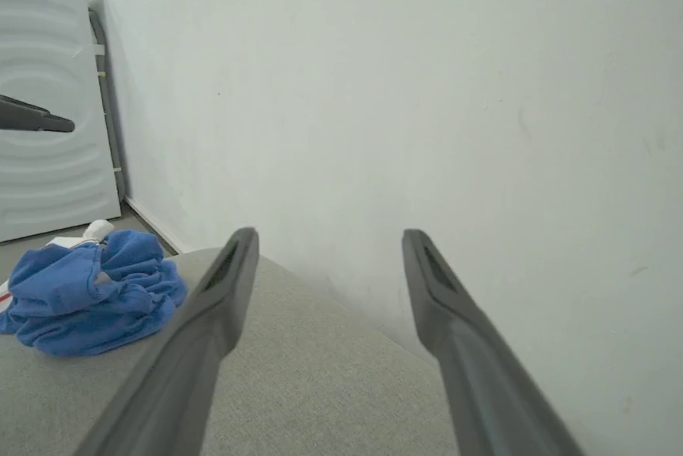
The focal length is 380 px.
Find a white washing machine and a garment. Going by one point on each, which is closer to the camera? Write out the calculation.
White washing machine: at (43, 179), depth ≈ 135.5 cm
Garment: at (87, 295), depth ≈ 30.8 cm
Depths: 30.8 < 135.5
Answer: garment
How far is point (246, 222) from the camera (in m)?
0.828
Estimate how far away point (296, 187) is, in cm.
65.6
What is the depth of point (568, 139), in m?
0.318
